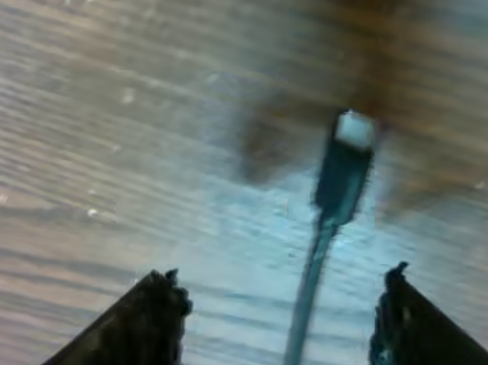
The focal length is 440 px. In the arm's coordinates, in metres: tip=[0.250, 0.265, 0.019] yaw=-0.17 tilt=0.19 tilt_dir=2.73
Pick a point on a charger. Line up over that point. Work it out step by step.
Charger: at (340, 174)
Going straight down, the gripper lands at: (304, 224)
Offset right in the image ≈ 0.009 m
Offset up in the image ≈ 0.019 m
Image right, in the arm's axes = (cos(yaw), sin(yaw)) = (cos(-0.17), sin(-0.17)) = (0.986, -0.169)
Image up, in the arm's axes = (-sin(yaw), cos(yaw)) = (0.169, 0.986)
Move = offset right × image right + offset up × image up = 0.009 × (0.986, -0.169) + 0.019 × (0.169, 0.986) = (0.012, 0.017) m
New position = tip + move = (0.250, 0.265) + (0.012, 0.017) = (0.262, 0.282) m
Distance to move = √(0.012² + 0.017²) = 0.021 m
Lined up already (within 0.02 m)? 0.021 ≥ 0.02, so no
